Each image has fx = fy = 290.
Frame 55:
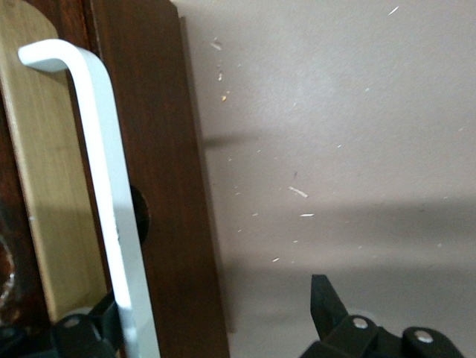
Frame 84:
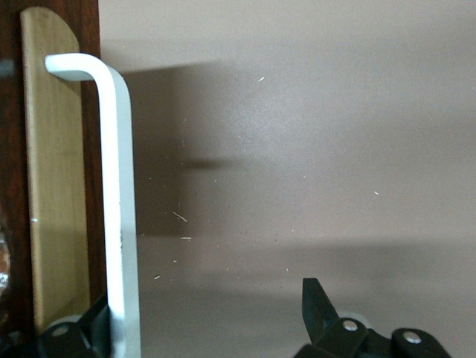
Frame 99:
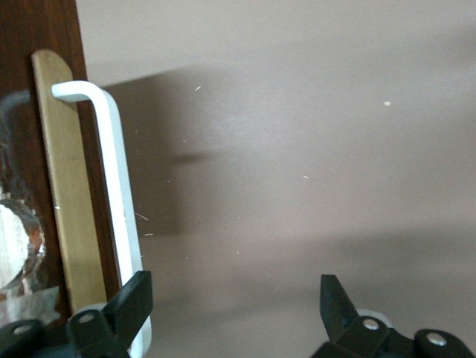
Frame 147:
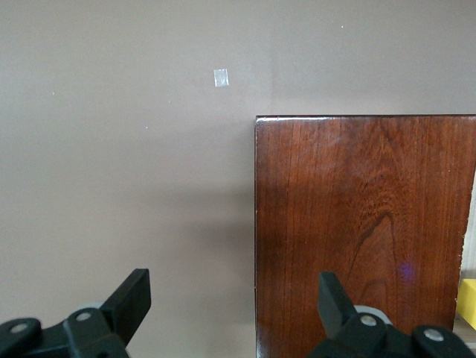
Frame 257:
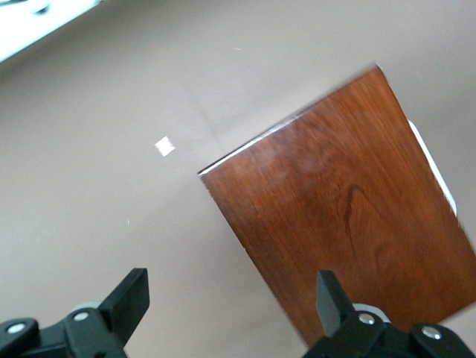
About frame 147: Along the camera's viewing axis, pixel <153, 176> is five hundred fifty-eight millimetres out.
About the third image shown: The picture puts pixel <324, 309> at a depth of one hundred thirty-five millimetres.
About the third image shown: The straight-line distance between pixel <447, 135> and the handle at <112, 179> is two hundred eighty-five millimetres.
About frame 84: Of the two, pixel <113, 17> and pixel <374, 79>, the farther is pixel <113, 17>.
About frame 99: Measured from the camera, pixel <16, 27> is one hundred fifty-eight millimetres away.
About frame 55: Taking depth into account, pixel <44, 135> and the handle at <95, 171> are thirty millimetres apart.
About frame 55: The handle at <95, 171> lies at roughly one hundred seventeen millimetres from the camera.
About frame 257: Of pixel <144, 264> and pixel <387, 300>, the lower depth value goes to pixel <387, 300>.
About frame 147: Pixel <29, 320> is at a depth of one hundred five millimetres.
